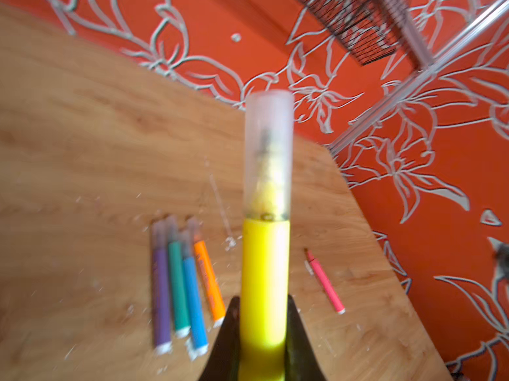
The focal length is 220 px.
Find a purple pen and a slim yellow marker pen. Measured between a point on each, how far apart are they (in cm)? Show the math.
Purple pen: at (163, 344), depth ≈ 21.9 cm
Slim yellow marker pen: at (269, 106), depth ≈ 6.4 cm
Gap across the image ≈ 19.7 cm
Depth gap = 21.9 − 6.4 = 15.5 cm
Distance = √(gap across the image² + depth gap²) = √(19.7² + 15.5²) = 25.1 cm
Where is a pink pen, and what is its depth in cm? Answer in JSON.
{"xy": [315, 265], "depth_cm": 43.1}
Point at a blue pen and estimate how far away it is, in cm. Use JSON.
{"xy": [197, 326], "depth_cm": 24.6}
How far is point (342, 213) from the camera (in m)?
0.646
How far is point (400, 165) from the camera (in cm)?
74.5
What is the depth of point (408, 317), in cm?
55.1
